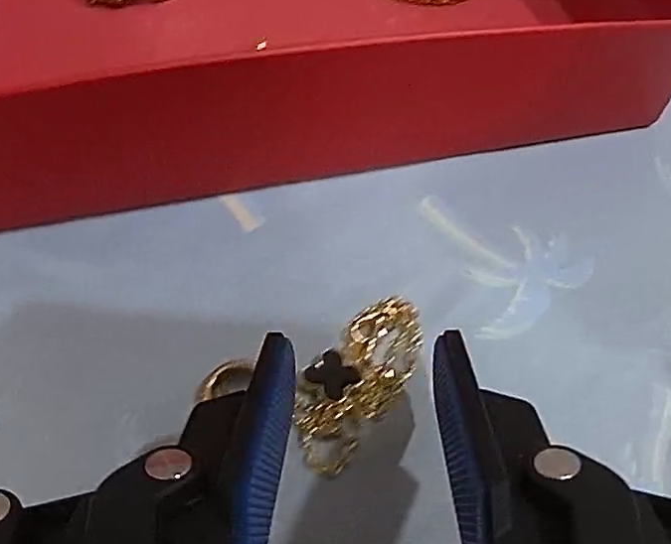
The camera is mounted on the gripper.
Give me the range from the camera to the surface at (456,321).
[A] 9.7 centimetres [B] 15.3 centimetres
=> [B]
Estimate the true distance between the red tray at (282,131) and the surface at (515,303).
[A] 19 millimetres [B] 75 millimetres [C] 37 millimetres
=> [B]
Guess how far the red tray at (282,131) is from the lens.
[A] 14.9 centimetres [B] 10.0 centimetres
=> [A]
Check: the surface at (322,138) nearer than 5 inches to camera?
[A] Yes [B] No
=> [B]
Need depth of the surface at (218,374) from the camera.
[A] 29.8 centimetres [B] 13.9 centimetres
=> [B]
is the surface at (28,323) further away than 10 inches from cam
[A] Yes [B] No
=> [B]
